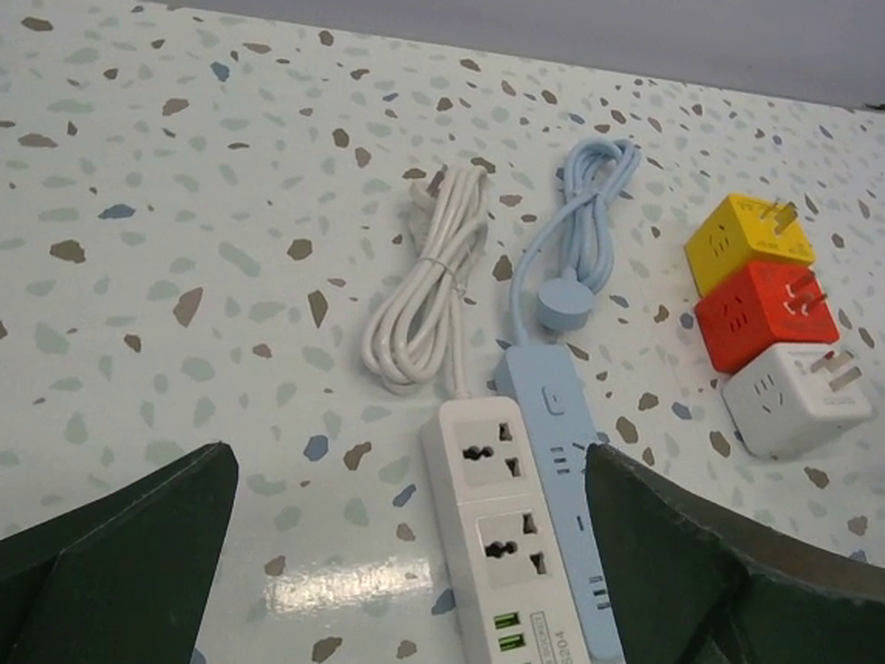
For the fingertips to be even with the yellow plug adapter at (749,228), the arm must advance 27.7 cm.
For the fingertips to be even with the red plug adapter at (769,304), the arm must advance 21.0 cm.
